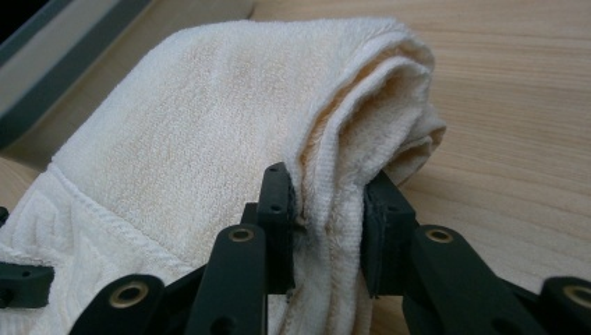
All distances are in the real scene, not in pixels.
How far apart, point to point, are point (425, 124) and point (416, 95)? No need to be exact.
1 cm
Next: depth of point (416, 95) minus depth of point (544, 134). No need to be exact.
-5 cm
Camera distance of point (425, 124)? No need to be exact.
8 cm
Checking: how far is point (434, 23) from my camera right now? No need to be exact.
19 cm
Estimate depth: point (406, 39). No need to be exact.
8 cm
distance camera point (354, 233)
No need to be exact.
8 cm
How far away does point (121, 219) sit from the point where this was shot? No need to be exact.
9 cm
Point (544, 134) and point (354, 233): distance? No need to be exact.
11 cm
